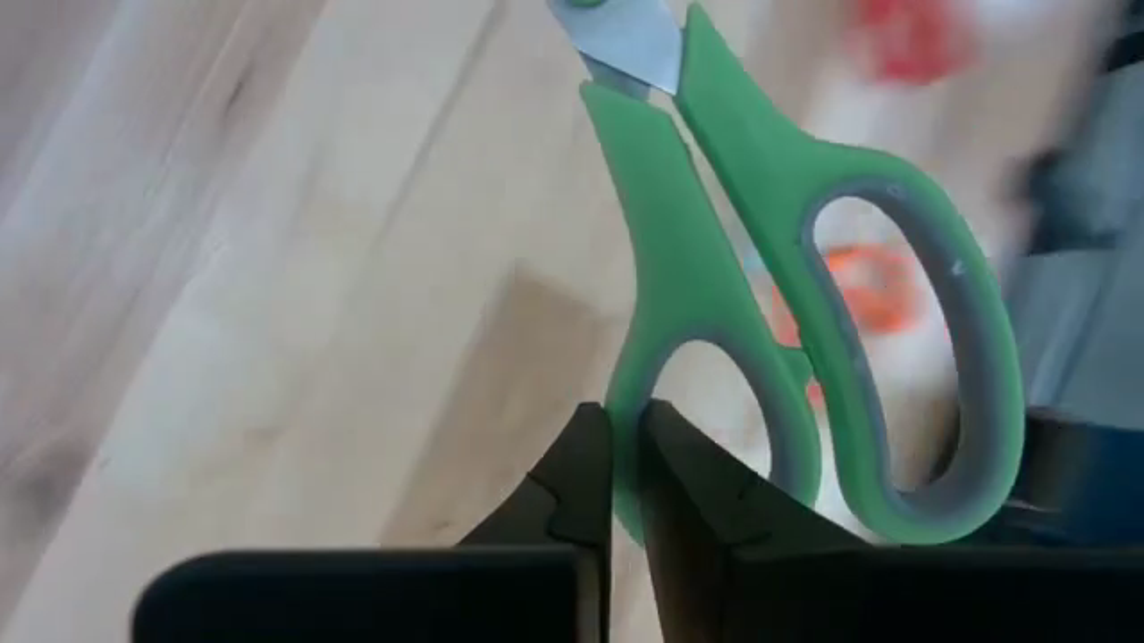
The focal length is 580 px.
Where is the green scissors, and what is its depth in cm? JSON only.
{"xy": [783, 170], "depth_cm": 9.2}
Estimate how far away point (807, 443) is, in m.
0.092
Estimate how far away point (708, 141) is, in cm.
9.1
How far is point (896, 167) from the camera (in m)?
0.090
